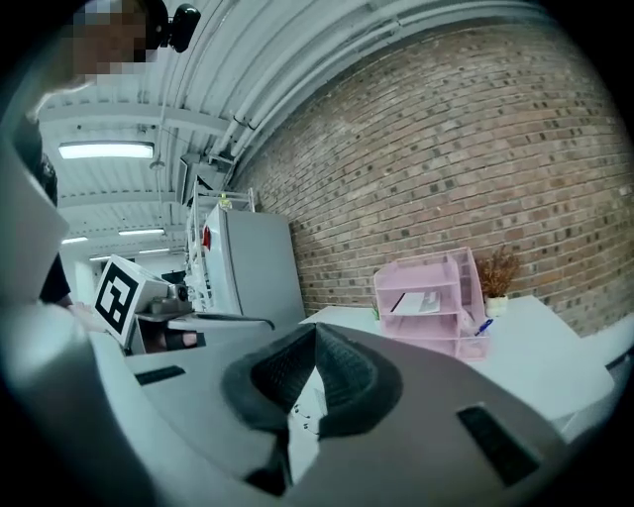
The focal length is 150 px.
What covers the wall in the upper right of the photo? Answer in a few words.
Bricks

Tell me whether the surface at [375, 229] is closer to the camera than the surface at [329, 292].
Yes

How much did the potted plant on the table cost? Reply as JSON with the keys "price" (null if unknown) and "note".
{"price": null, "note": "The photo doesn't show what the plant cost."}

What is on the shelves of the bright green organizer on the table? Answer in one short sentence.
The organizer is pink, not green, and it has some white paper on a shelf.

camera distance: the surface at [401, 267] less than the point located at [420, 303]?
No

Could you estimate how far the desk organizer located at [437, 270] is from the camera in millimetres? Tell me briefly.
Looks like 431 mm.

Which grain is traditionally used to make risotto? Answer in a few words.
Short-grain rice, such as arborio

